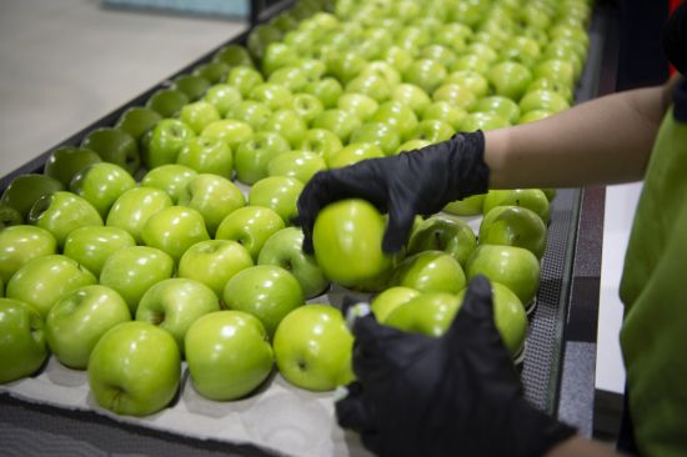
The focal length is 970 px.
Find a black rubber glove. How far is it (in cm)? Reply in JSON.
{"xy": [401, 186], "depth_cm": 85.8}
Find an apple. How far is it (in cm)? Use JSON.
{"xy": [135, 370], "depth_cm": 79.1}
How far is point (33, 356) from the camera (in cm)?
84.5
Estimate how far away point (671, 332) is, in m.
0.692
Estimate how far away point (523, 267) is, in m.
0.889
